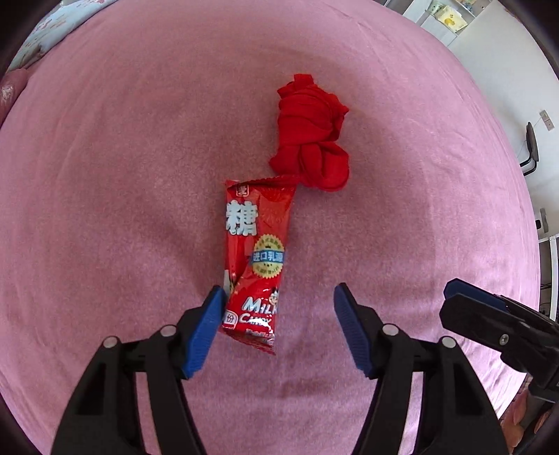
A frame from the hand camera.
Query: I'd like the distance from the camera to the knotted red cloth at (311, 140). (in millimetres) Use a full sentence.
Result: In camera coordinates, the knotted red cloth at (311, 140) has a depth of 126 millimetres.
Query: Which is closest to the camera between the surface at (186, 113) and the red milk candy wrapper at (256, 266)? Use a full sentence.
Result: Depth-wise, of the surface at (186, 113) and the red milk candy wrapper at (256, 266), the nearer is the red milk candy wrapper at (256, 266).
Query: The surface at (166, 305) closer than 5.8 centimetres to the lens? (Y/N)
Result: N.
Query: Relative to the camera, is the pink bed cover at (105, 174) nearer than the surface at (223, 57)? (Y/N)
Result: Y.
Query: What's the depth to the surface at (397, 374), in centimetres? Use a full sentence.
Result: The depth of the surface at (397, 374) is 5.2 centimetres.
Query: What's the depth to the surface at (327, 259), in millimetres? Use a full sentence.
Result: The estimated depth of the surface at (327, 259) from the camera is 140 millimetres.
